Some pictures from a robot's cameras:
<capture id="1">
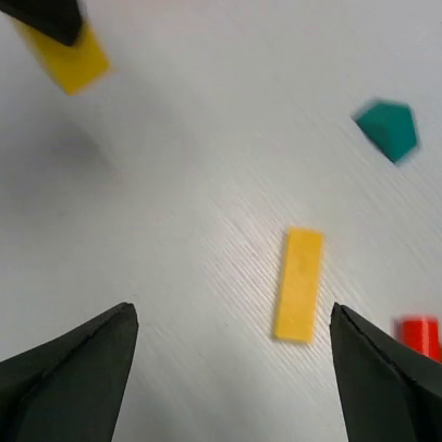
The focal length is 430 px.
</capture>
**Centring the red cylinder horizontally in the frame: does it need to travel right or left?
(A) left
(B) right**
(A) left

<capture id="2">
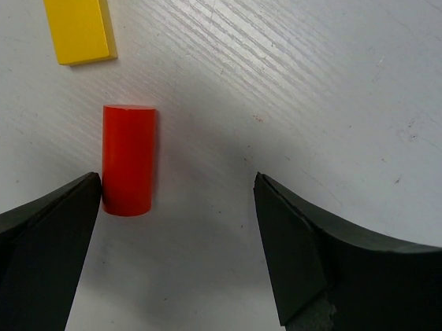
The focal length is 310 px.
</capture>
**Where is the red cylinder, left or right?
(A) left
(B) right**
(A) left

